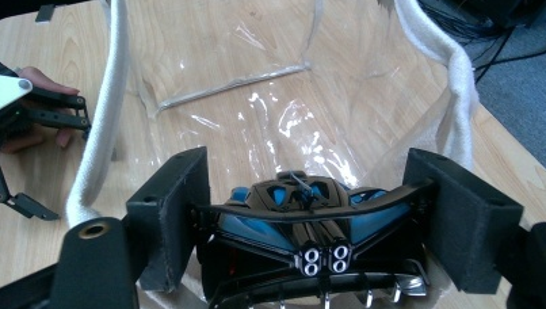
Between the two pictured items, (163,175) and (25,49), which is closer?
(163,175)

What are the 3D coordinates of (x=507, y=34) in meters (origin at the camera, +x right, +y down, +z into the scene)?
(1.059, -0.543, 1.309)

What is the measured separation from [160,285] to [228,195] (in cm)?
22.5

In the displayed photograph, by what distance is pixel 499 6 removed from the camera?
1.225m

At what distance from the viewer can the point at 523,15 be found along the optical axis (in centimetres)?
124.8

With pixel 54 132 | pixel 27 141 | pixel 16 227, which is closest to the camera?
pixel 16 227

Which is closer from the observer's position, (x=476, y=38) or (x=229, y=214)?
(x=229, y=214)

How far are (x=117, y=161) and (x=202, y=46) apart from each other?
20.5cm

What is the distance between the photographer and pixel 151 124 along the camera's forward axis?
0.352 m

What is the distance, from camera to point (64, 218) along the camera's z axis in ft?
0.957

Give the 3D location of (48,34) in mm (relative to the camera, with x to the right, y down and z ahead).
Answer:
(-347, -185, 454)

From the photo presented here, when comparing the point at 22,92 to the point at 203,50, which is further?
the point at 203,50

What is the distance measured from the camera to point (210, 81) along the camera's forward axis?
38.6 cm

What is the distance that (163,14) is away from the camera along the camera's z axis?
0.473 metres

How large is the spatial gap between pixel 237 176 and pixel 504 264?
25.8cm

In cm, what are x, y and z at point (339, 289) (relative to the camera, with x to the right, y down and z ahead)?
(1.7, 3.5, 7.7)

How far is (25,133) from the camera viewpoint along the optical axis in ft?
1.028

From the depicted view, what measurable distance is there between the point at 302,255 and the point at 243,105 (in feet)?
0.996

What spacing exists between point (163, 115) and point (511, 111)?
128.4 centimetres

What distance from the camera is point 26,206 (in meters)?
0.262

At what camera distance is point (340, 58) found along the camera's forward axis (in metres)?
0.400

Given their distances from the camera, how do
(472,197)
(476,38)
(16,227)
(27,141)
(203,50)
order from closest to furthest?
(472,197)
(16,227)
(27,141)
(203,50)
(476,38)

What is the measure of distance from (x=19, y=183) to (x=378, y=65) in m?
0.443
